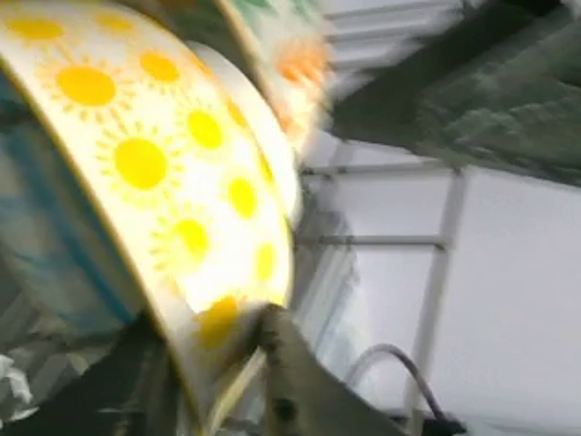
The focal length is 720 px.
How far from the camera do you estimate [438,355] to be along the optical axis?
2.749ft

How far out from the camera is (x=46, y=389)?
317 mm

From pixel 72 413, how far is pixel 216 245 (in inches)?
1.85

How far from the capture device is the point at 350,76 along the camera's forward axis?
27.46 inches

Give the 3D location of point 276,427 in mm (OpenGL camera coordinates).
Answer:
(-2, -30, -101)

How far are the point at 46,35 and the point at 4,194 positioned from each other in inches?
2.18

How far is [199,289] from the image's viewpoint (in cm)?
12.1

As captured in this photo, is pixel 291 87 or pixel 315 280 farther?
pixel 315 280

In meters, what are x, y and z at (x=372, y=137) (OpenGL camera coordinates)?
(0.027, 0.027, -0.242)

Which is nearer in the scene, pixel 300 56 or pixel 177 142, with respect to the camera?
pixel 177 142

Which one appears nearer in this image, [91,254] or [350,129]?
[91,254]

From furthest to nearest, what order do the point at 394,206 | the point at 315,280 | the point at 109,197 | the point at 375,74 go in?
the point at 394,206 > the point at 315,280 > the point at 375,74 > the point at 109,197

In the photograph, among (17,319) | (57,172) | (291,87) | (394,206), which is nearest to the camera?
(57,172)

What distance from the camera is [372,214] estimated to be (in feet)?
2.57

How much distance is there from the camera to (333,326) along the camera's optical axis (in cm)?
73.9

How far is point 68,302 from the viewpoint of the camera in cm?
16.7

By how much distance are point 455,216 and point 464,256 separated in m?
0.05

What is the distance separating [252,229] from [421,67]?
128mm

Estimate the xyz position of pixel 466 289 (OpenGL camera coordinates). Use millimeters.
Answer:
(186, -77, -784)

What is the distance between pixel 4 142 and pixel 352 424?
111 millimetres

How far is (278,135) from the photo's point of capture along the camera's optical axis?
159mm

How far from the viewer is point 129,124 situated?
0.390 ft

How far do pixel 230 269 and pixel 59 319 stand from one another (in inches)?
2.50
